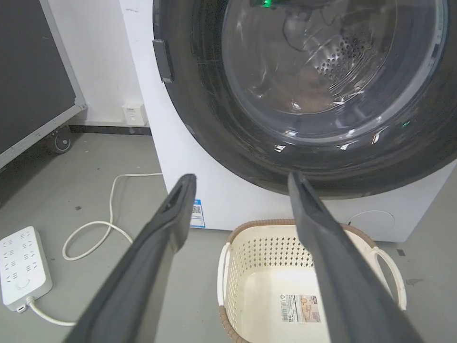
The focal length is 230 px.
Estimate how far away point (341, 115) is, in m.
0.431
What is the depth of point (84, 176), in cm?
89.5
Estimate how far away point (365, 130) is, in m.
0.407
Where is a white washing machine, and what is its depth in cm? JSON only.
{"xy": [344, 91], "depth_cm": 41.5}
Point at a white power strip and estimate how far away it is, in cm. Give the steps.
Pixel: (23, 265)
Opposite edges: (0, 276), (46, 264)
Span in the image = √((46 − 0)² + (276 − 264)²) = 48 px
Physical span ≈ 11.1 cm
Depth = focal length × physical span / span in the image = 230 × 11.1 / 48 = 53.2 cm
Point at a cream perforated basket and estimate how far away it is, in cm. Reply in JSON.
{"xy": [266, 275], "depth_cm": 55.9}
